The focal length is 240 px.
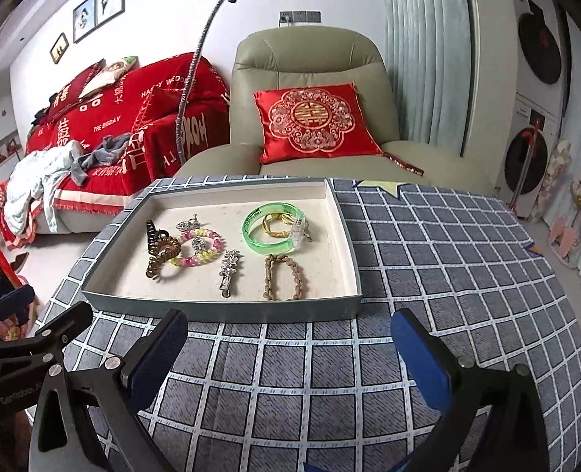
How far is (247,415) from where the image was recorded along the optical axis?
0.138 meters

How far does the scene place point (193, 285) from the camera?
0.235m

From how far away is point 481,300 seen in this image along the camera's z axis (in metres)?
0.198

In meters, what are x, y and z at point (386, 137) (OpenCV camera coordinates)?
(0.430, -0.443, 0.960)

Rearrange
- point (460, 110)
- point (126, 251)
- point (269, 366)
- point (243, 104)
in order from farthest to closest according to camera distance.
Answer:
point (243, 104) > point (460, 110) > point (126, 251) > point (269, 366)

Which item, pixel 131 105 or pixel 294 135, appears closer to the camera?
pixel 294 135

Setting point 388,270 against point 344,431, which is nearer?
point 344,431

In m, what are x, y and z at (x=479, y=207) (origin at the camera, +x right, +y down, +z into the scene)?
(0.345, -0.054, 0.339)

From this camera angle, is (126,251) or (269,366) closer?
(269,366)

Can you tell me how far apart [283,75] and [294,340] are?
3.562 feet

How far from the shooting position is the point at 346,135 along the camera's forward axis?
0.766 m

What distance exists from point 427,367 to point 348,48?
123.9cm

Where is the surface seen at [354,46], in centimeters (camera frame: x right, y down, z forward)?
(30.7, -90.0, 85.3)

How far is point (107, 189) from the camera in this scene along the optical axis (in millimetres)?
844

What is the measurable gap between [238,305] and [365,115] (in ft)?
3.270

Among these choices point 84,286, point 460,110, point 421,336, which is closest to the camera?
point 421,336

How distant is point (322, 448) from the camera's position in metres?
0.116

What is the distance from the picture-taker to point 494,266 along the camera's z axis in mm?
232

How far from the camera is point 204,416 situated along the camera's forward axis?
0.442 feet

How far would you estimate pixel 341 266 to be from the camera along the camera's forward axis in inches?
9.80

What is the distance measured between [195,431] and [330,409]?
0.103 m

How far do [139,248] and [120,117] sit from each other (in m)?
1.538

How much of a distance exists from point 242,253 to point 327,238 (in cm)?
10.3
